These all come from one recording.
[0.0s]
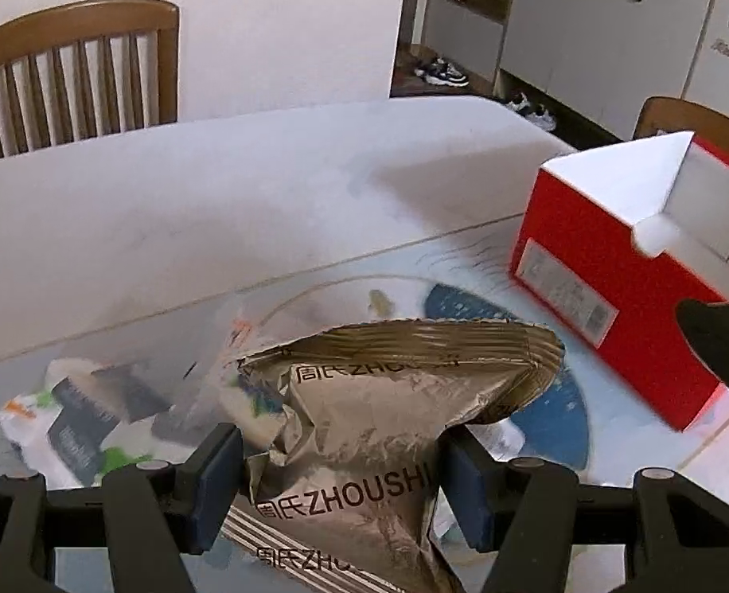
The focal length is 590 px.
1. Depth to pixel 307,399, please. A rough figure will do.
Pixel 307,399 sits about 0.15 metres away.
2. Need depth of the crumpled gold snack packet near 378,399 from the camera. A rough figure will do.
0.14 metres or so.
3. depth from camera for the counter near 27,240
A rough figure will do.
0.46 metres from the camera.
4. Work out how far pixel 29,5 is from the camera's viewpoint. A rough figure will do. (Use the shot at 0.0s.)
Maybe 0.94 metres.
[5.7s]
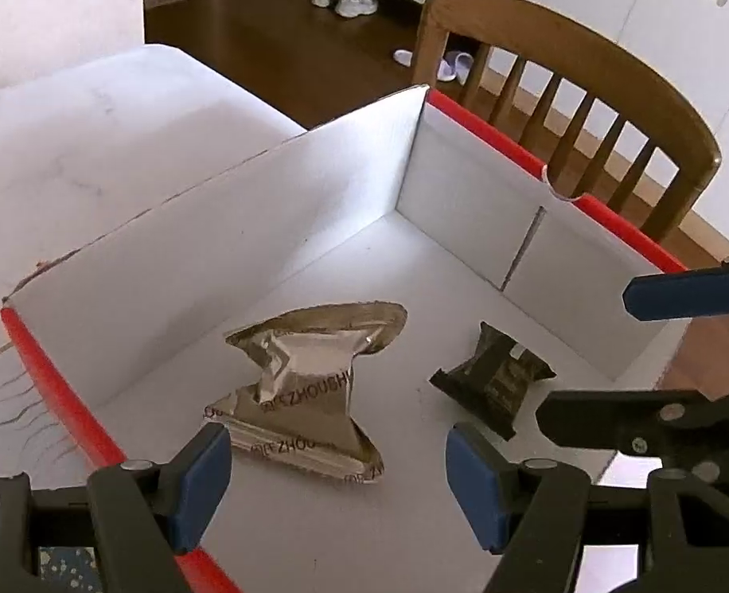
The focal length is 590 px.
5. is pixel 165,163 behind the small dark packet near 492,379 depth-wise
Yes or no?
yes
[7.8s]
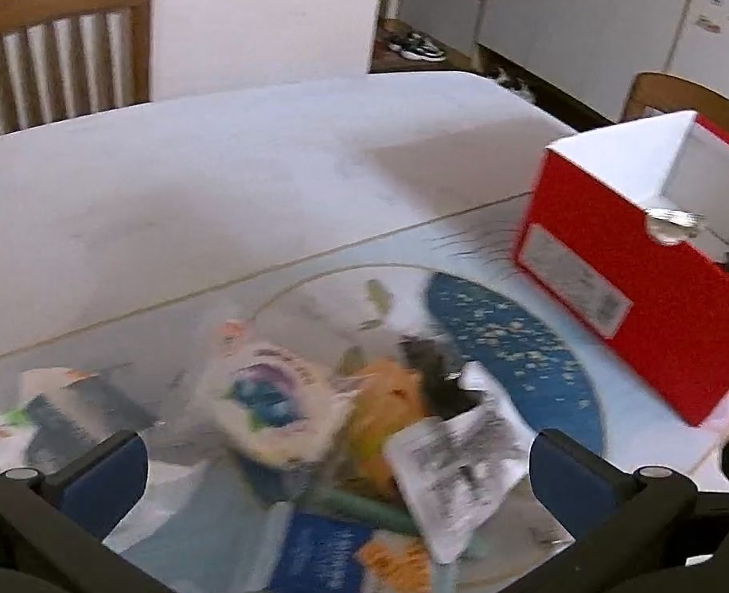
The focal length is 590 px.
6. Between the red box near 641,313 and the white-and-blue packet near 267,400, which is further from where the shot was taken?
Looks like the red box.
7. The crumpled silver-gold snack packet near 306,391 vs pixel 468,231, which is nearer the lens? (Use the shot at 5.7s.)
The nearer one is the crumpled silver-gold snack packet near 306,391.
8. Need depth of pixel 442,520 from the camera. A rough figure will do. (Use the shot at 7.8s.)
It's 0.28 metres away.
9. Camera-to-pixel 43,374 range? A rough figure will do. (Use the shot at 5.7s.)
I'd estimate 0.20 metres.
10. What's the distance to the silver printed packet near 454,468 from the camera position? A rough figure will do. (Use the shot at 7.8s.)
Roughly 0.29 metres from the viewpoint.
